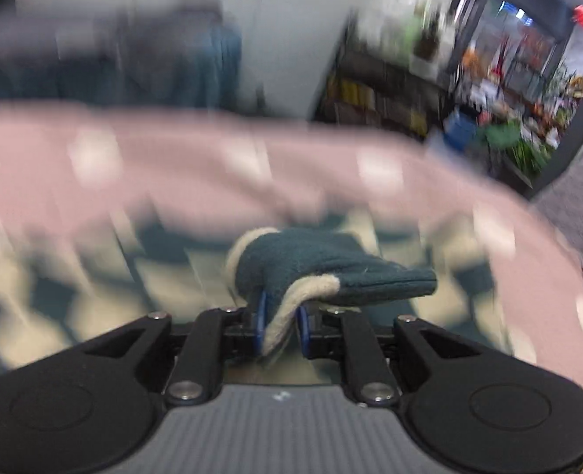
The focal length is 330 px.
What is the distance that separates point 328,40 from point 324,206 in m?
1.071

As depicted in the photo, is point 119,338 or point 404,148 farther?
point 404,148

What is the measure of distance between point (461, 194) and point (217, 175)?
0.316m

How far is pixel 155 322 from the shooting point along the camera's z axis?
0.298 feet

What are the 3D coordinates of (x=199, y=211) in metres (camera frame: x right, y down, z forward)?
(-0.095, -0.026, 0.327)

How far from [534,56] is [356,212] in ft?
13.921

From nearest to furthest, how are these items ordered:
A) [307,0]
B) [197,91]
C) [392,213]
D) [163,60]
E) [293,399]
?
[293,399], [392,213], [163,60], [197,91], [307,0]

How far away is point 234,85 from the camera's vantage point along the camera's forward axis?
111.0 cm

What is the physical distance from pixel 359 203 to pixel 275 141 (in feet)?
0.502

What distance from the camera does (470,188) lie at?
0.411 m

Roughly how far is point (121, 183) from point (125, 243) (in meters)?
0.110

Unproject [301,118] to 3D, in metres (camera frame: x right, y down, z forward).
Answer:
(0.045, -0.519, 1.361)

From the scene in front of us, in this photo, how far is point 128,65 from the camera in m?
0.621

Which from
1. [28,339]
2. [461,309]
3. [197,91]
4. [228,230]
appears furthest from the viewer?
[197,91]

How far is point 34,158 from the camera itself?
0.315m

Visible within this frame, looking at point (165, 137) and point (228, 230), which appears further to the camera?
point (165, 137)

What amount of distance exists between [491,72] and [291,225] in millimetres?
4132

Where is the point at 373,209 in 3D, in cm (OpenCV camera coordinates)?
(9.7, -3.2, 37.6)

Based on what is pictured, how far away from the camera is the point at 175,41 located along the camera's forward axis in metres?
0.665

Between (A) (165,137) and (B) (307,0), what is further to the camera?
(B) (307,0)

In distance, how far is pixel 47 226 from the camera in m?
0.263

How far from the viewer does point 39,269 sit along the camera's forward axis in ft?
0.662

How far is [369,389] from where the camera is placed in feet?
0.210
